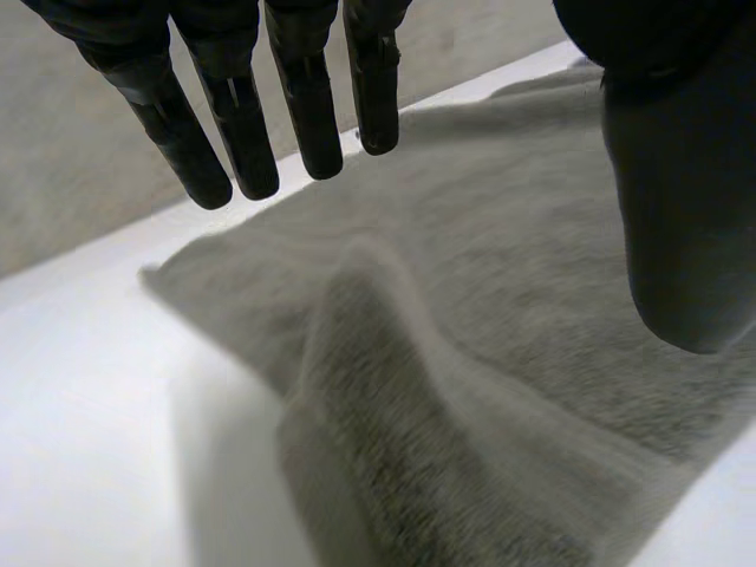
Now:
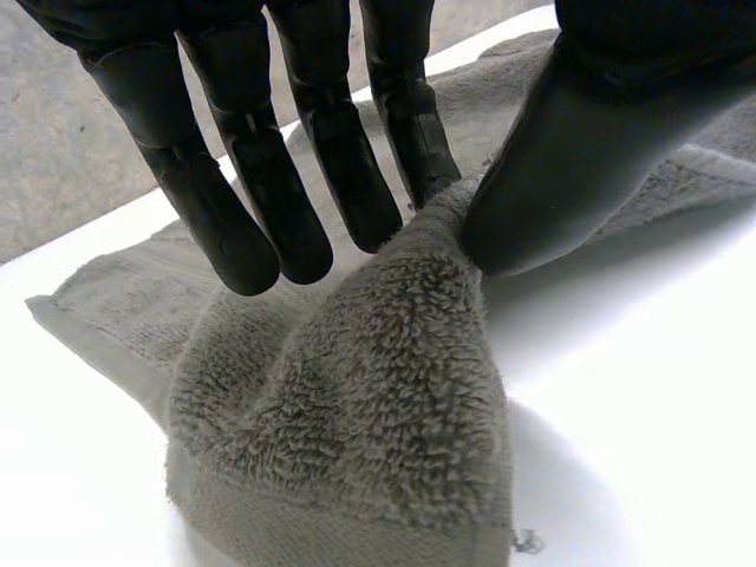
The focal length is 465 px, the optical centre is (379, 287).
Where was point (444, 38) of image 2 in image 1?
[538, 40]
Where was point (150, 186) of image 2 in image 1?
hidden
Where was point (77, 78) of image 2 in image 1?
[189, 67]
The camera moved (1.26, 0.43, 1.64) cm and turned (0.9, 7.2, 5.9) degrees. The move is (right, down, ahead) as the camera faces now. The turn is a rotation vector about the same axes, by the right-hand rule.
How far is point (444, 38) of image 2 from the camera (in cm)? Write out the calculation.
In image 1: (538, 40)
Lens distortion: small
Without the rotation = (538, 40) rotated by (-0.9, -7.2, -5.9) degrees = (450, 45)
Parallax in y = 45 - 38 = 7 px, too small to triangulate
Estimated depth ~ 84.5 cm
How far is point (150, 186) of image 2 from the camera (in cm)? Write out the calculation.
In image 1: hidden, so can't triangulate
Estimated depth ~ 61.6 cm
